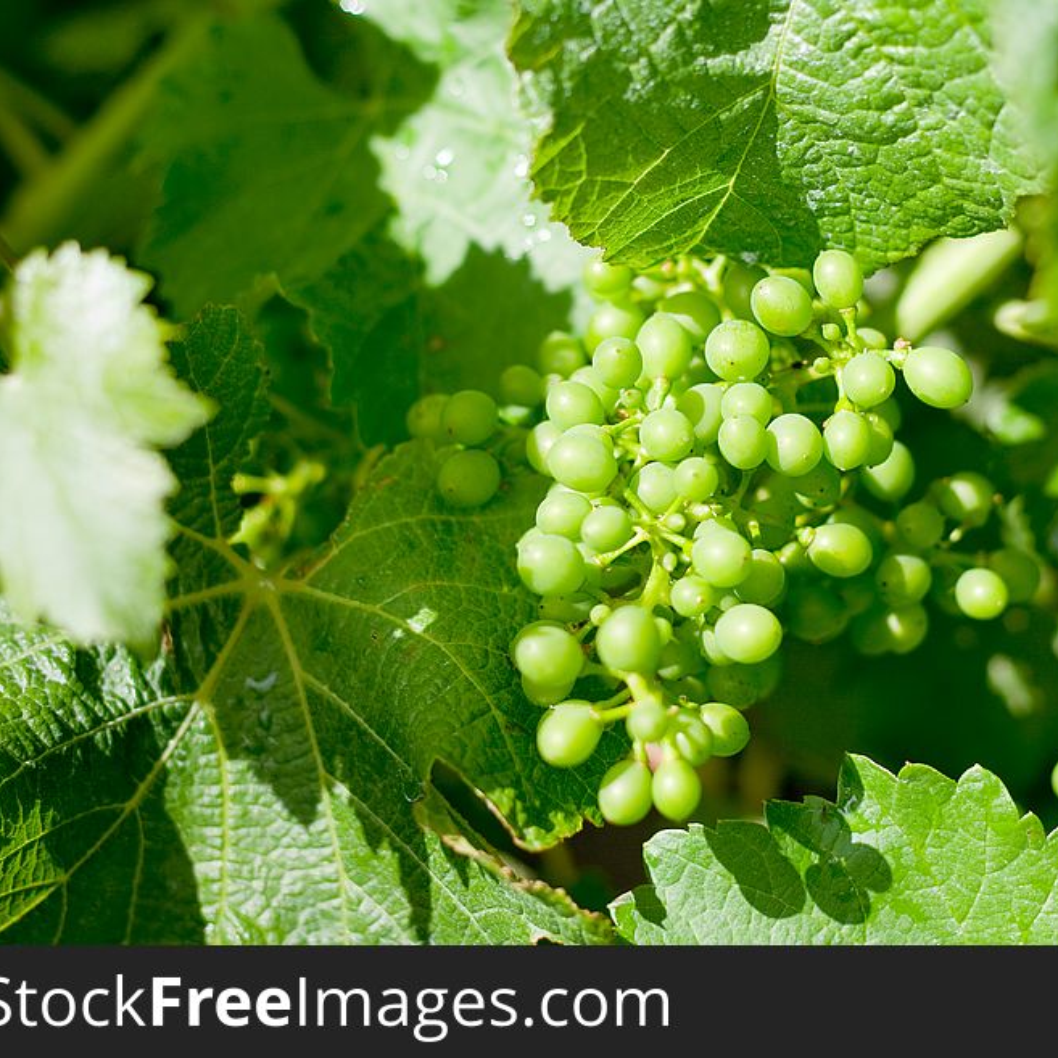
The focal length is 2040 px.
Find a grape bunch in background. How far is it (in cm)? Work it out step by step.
Position in the image: (715, 506)
Opposite edges: (532, 699), (884, 337)
Span in the image = sqrt((884 - 532)^2 + (699 - 337)^2) = 505 px
Physical span: about 7.7 cm
Depth = focal length * physical span / span in the image = 2040 * 7.7 / 505 = 31.1 cm
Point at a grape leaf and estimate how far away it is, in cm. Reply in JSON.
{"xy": [868, 872], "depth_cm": 33.0}
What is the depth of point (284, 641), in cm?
33.5
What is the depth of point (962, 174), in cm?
31.2
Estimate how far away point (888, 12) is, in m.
0.305
